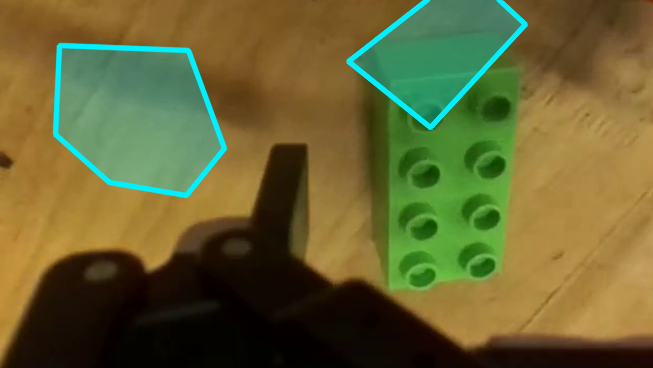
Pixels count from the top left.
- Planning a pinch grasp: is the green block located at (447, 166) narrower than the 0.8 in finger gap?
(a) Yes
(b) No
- (b)
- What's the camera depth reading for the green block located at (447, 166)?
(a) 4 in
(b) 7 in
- (b)
